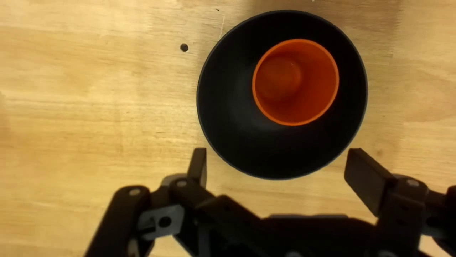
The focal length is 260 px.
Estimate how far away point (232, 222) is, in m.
0.084
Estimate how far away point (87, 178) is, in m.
0.360
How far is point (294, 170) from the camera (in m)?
0.290
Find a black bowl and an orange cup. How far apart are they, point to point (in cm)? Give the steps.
Black bowl: at (274, 151), depth ~ 32.0 cm
Orange cup: at (295, 81), depth ~ 32.1 cm
Offset across the image ~ 8.9 cm
Depth offset = 32.1 - 32.0 = 0.1 cm
Straight-line distance = sqrt(offset across the image**2 + depth offset**2) = sqrt(8.9**2 + 0.1**2) = 8.9 cm
